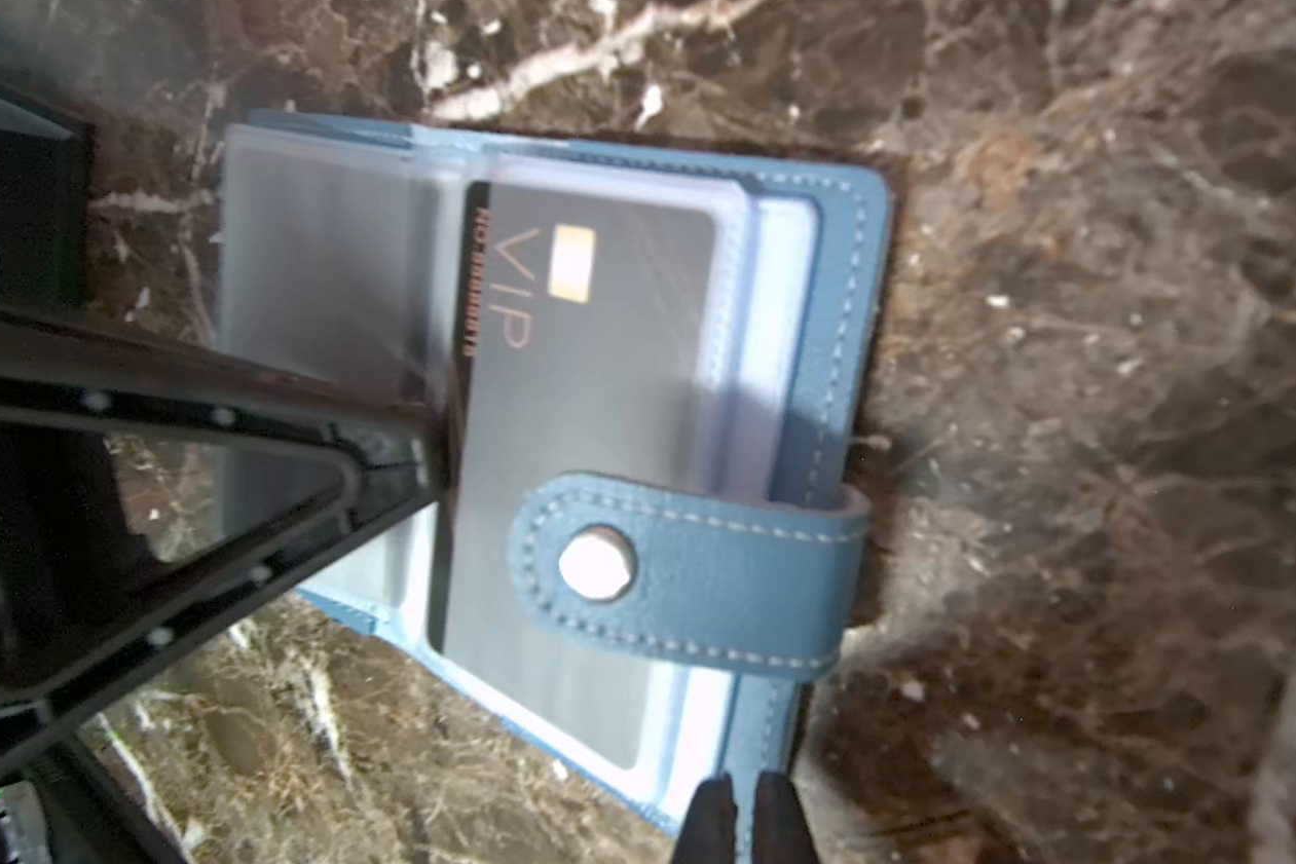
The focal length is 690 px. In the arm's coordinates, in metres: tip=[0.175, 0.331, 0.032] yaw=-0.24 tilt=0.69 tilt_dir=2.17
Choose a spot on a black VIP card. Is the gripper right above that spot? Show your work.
Black VIP card: at (612, 335)
Where the gripper would land: (788, 757)
Offset right in the picture ≈ -0.025 m
Offset up in the picture ≈ 0.062 m
Picture right, in the arm's axes = (cos(yaw), sin(yaw)) = (cos(-0.24), sin(-0.24)) = (0.971, -0.238)
Picture up, in the arm's axes = (-sin(yaw), cos(yaw)) = (0.238, 0.971)
Move = offset right × picture right + offset up × picture up = -0.025 × (0.971, -0.238) + 0.062 × (0.238, 0.971) = (-0.010, 0.066) m
New position = tip + move = (0.175, 0.331) + (-0.010, 0.066) = (0.165, 0.397) m
Distance to move = √((-0.010)² + 0.066²) = 0.067 m
Lined up (within 0.02 m)? 0.067 ≥ 0.02, so no
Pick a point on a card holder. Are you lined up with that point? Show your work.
Card holder: at (835, 260)
Where the gripper would land: (788, 757)
Offset right in the picture ≈ 0.011 m
Offset up in the picture ≈ 0.071 m
Picture right, in the arm's axes = (cos(yaw), sin(yaw)) = (cos(-0.24), sin(-0.24)) = (0.971, -0.238)
Picture up, in the arm's axes = (-sin(yaw), cos(yaw)) = (0.238, 0.971)
Move = offset right × picture right + offset up × picture up = 0.011 × (0.971, -0.238) + 0.071 × (0.238, 0.971) = (0.028, 0.066) m
New position = tip + move = (0.175, 0.331) + (0.028, 0.066) = (0.203, 0.397) m
Distance to move = √(0.028² + 0.066²) = 0.072 m
Lined up (within 0.02 m)? 0.072 ≥ 0.02, so no
